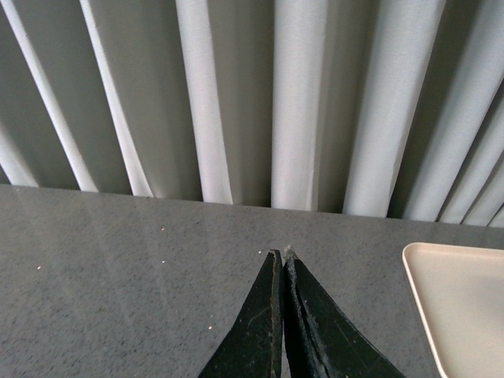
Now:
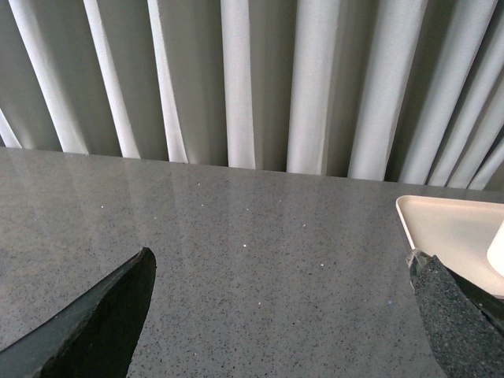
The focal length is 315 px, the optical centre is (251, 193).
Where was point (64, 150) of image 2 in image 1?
[12, 182]
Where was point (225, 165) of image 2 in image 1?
[198, 199]
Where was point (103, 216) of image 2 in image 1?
[37, 282]
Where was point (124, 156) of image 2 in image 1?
[81, 189]
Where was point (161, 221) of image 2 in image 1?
[109, 289]
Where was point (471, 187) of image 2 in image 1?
[492, 225]
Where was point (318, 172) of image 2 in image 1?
[307, 208]
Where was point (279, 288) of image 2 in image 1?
out of view
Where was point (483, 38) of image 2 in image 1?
out of view
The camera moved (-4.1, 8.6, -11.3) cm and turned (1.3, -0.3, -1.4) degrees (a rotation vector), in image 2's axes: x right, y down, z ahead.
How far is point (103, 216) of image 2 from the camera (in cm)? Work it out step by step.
In image 1: (37, 282)
Lens distortion: small
With the camera's turn undone = (37, 282) rotated by (-1.3, 0.3, 1.4) degrees = (36, 284)
Disparity in y = 284 − 216 = 68 px
Pixels from centre = 284 − 193 = 91 px
Depth = (focal length × move down − pixels from centre × move ahead) ÷ disparity = (315 × 8.6 − 91 × (-11.3)) ÷ 68 = (2709 − (-1028.3)) ÷ 68 = 3737.3 ÷ 68 = 55.0 cm
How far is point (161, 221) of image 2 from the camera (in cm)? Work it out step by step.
In image 1: (109, 289)
Lens distortion: small
With the camera's turn undone = (109, 289) rotated by (-1.3, 0.3, 1.4) degrees = (108, 293)
Disparity in y = 293 − 221 = 72 px
Pixels from centre = 293 − 193 = 100 px
Depth = (focal length × move down − pixels from centre × move ahead) ÷ disparity = (315 × 8.6 − 100 × (-11.3)) ÷ 72 = (2709 − (-1130)) ÷ 72 = 3839 ÷ 72 = 53.3 cm
